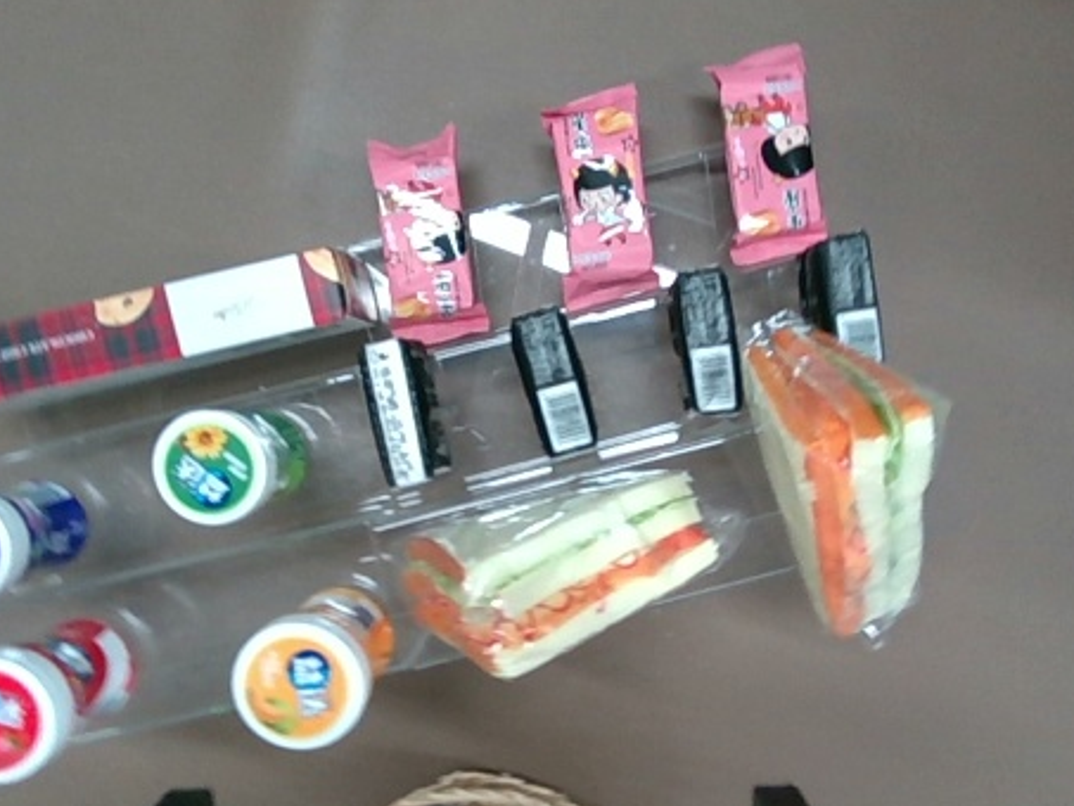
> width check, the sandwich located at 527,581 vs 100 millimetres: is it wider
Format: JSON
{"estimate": false}
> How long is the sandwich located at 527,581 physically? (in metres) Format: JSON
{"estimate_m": 0.145}
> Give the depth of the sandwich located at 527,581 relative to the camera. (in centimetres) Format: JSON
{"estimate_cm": 36.5}
